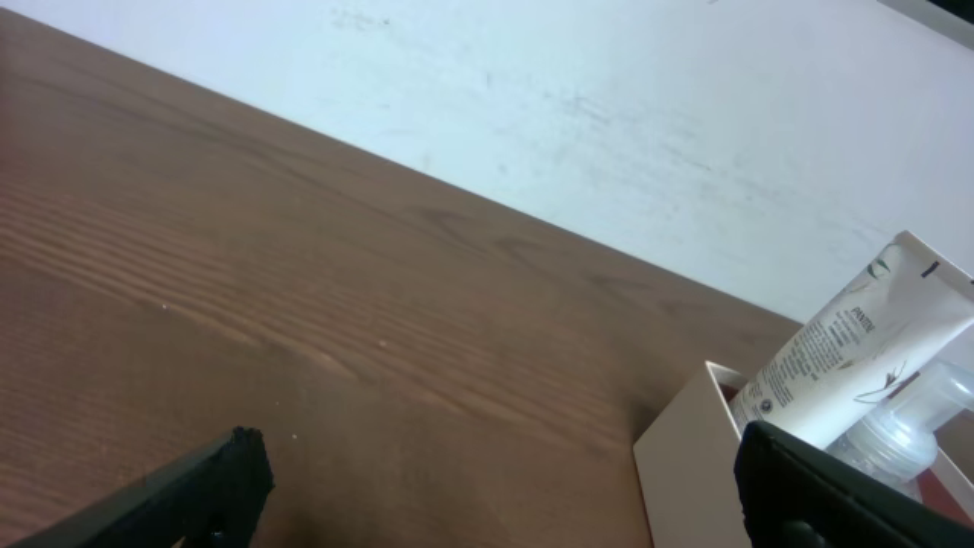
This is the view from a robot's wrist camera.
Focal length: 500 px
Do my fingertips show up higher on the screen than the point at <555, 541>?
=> yes
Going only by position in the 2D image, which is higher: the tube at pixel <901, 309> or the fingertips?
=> the tube at pixel <901, 309>
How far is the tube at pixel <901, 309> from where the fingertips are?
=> 230 millimetres
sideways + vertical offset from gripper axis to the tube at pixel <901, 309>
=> right 189 millimetres / down 41 millimetres
